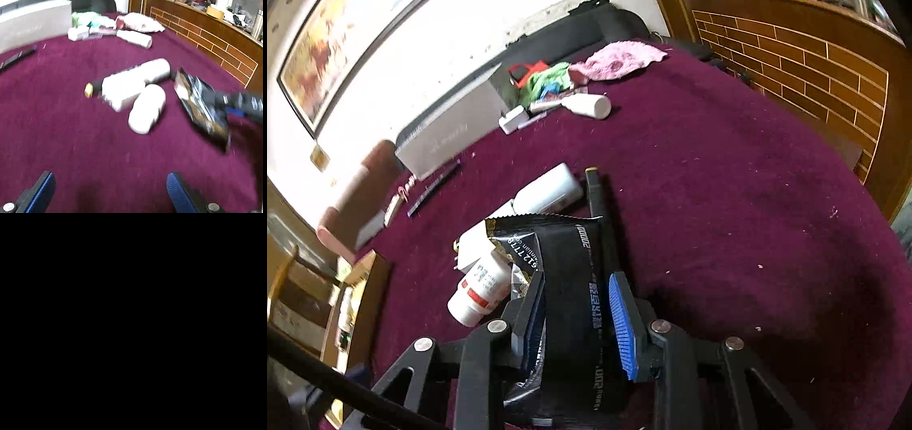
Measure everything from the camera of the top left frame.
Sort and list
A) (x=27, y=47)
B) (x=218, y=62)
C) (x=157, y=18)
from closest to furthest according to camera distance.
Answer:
(x=27, y=47) < (x=218, y=62) < (x=157, y=18)

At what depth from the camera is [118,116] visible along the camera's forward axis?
0.716 ft

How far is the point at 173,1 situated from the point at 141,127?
115.7 cm

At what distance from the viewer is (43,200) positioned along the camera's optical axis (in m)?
0.07

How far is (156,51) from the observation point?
15.55 inches

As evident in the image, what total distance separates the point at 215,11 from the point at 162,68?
0.82 metres

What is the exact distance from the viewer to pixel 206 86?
0.680ft

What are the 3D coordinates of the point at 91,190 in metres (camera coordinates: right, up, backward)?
(-0.038, -0.082, -0.140)

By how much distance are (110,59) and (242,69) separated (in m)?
0.81

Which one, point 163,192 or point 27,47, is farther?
point 27,47

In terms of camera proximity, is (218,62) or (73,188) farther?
(218,62)

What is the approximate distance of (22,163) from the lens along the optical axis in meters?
0.14

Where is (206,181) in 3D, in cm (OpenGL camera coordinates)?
(9.1, -8.3, -16.3)

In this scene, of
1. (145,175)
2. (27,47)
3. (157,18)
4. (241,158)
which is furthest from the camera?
(157,18)

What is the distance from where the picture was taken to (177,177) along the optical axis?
95 mm

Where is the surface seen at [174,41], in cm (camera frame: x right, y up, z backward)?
(13.3, 20.0, -45.9)

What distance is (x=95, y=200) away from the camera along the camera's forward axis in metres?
0.13

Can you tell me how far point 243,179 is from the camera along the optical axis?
0.17 metres

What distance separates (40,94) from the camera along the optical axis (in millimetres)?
231

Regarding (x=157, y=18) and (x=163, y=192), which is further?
(x=157, y=18)

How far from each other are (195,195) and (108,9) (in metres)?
1.62

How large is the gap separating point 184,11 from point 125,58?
0.89 metres

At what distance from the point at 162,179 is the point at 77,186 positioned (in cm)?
9.0
